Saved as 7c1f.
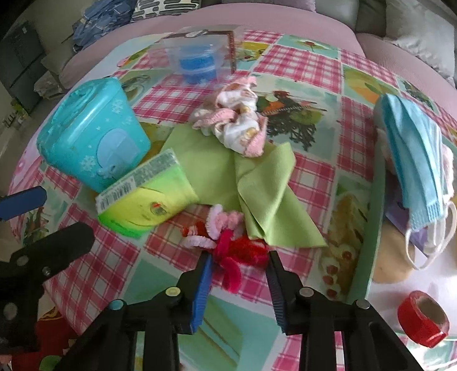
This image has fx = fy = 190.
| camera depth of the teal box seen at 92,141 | 4.4 inches |
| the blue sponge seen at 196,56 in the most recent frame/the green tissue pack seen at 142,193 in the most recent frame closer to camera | the green tissue pack |
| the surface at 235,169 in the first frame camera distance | 5.8 inches |
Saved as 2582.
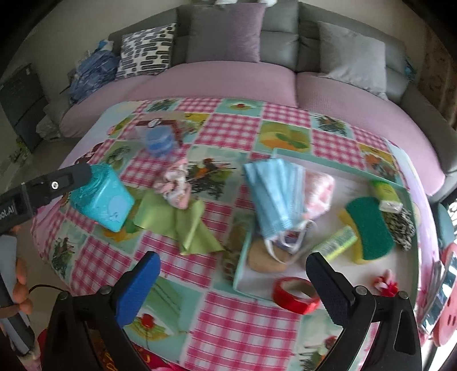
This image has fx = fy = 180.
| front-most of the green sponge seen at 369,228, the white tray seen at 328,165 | the green sponge |
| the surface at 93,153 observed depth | 14.4 inches |
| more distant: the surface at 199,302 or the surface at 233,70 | the surface at 233,70 |
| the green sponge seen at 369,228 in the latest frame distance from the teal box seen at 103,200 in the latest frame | 14.7 inches |
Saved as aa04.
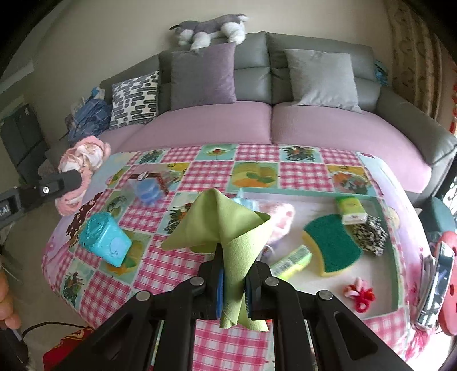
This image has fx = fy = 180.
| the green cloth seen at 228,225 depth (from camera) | 4.3 inches |
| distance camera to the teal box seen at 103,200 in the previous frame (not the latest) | 7.8 inches |
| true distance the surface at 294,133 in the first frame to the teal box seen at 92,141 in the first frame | 6.7 inches |
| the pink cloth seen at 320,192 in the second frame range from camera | 8.2 inches |
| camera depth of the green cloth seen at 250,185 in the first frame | 5.1 inches |
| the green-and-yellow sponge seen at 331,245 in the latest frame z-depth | 9.0 inches |
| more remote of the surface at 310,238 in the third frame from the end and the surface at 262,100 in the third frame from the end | the surface at 262,100 in the third frame from the end |
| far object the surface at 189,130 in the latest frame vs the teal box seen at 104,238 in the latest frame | the surface at 189,130 in the latest frame |
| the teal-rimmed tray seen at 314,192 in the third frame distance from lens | 12.3 inches |
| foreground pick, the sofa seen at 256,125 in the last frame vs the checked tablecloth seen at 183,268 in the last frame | the checked tablecloth |
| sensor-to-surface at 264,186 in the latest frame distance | 15.2 inches |
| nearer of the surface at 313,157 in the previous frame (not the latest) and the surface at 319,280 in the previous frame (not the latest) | the surface at 319,280 in the previous frame (not the latest) |
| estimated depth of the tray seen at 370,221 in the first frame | 4.5 inches |
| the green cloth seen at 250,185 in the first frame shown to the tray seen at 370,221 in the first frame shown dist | 3.8 inches |
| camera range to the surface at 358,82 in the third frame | 27.0 inches |
